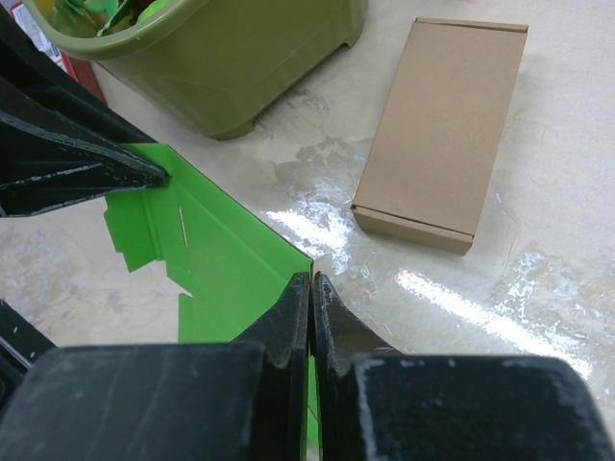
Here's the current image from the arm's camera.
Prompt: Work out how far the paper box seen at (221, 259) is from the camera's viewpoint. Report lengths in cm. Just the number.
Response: 21.1

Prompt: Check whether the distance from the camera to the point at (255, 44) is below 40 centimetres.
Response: Yes.

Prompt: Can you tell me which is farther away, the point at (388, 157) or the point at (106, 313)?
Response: point at (106, 313)

